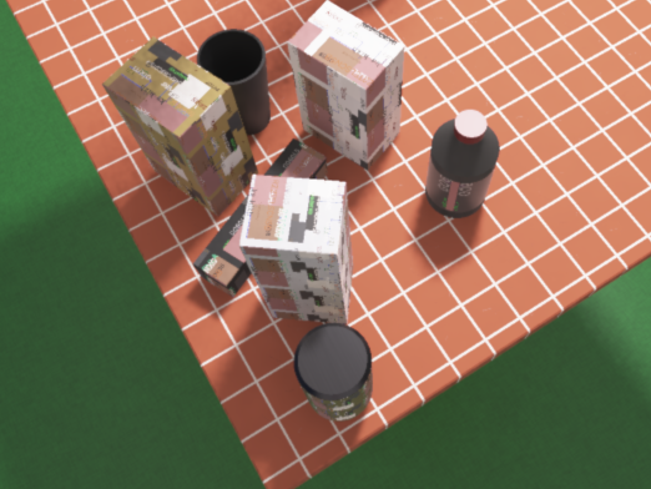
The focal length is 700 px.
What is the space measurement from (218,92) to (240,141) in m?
0.084

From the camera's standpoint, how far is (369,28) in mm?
670

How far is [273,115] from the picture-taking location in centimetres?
82.5

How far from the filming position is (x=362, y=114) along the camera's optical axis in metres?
0.686

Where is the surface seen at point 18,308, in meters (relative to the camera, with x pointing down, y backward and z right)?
(0.146, -1.666, -0.701)

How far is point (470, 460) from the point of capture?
57.51 inches

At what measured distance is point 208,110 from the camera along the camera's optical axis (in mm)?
638

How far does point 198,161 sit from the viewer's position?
67.5 centimetres

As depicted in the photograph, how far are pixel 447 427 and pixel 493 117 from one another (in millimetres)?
878

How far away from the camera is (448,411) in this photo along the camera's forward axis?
4.933 ft

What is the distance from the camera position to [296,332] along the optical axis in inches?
28.42

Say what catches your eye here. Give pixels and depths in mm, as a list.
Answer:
- bottle (462, 165): 664 mm
- cup (237, 64): 777 mm
- can (334, 371): 580 mm
- box (299, 247): 546 mm

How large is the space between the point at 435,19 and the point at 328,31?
24.9 centimetres

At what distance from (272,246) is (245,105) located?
0.839 feet

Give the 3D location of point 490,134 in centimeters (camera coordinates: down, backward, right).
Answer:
(-10.9, -67.1, 16.2)
